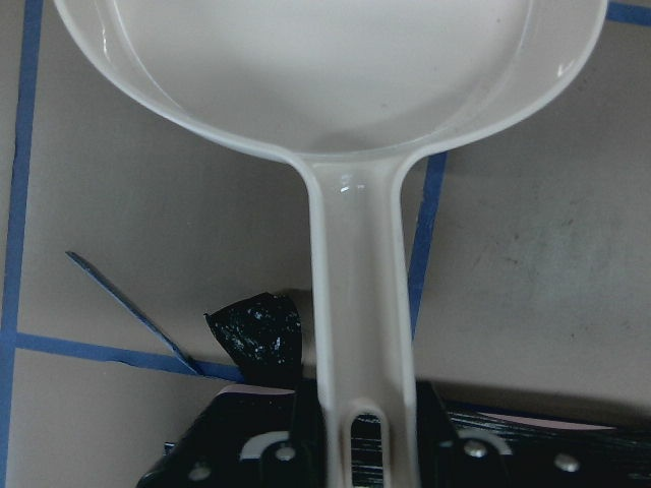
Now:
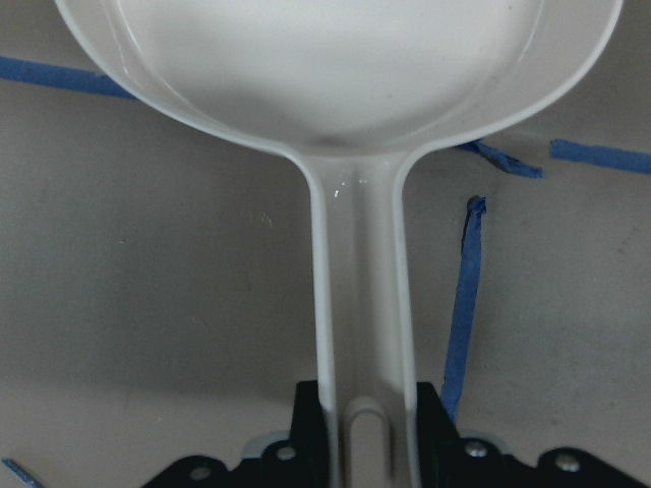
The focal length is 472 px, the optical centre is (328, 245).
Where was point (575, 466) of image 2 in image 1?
on the gripper
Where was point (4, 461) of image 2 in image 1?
[67, 253]
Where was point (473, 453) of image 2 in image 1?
on the gripper
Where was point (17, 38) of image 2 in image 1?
out of view
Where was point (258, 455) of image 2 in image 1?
on the gripper
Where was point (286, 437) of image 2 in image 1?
on the gripper
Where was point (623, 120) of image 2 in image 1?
out of view
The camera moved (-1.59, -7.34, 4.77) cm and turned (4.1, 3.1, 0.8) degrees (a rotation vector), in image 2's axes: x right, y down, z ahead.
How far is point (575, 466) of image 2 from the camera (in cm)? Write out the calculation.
Match in image 1: it moves with the camera, so can't triangulate
Depth by eye ≈ 10.2 cm
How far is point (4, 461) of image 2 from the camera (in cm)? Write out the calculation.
Match in image 1: (67, 253)
Lens distortion: small
Corrected for the turn = (67, 253) rotated by (-4.1, -3.1, -0.8) degrees = (32, 292)
Shift in y = 292 - 461 = -169 px
Pixels from centre = 292 - 245 = 47 px
Depth = (focal length · move down - pixels from centre · move ahead) / shift = (472 · (-7.34) - 47 · 4.77) / (-169) = (-3464.48 - 224.19) / (-169) = -3688.67 / (-169) = 21.8 cm
